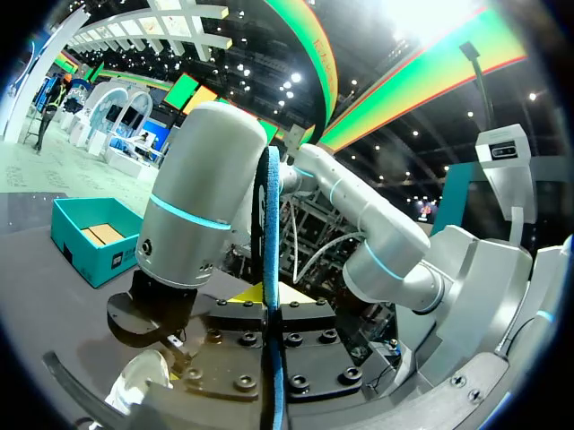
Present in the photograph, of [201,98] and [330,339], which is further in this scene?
[201,98]

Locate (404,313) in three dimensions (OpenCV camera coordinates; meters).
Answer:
(0.366, 0.295, 0.418)

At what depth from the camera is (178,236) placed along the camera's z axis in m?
0.151

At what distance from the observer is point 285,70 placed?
4.143m

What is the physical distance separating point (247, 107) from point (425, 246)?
24.164 ft

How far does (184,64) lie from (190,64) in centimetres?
34.5

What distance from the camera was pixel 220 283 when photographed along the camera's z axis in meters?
0.835

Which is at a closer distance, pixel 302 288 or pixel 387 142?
pixel 302 288

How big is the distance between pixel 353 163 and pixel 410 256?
711.1 centimetres

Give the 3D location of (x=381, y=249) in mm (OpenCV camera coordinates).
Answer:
(186, 65, 311)

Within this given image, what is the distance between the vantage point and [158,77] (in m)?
5.101

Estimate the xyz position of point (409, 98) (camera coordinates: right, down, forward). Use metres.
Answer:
(2.811, -2.545, 2.840)

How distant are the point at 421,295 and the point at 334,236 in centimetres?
225.9

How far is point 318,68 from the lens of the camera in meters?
3.249

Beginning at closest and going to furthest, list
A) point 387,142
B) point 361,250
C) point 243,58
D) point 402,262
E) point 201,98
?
point 402,262, point 361,250, point 243,58, point 387,142, point 201,98

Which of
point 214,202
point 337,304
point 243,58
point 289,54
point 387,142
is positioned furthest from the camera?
point 387,142

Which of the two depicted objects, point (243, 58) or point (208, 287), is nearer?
point (208, 287)

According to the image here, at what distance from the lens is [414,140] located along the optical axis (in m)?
4.148

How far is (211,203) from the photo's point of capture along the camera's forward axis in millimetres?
162

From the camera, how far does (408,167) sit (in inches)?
206.72

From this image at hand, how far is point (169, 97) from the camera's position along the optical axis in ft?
16.621

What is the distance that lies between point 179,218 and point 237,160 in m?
0.073

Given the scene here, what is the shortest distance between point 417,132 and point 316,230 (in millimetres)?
4313
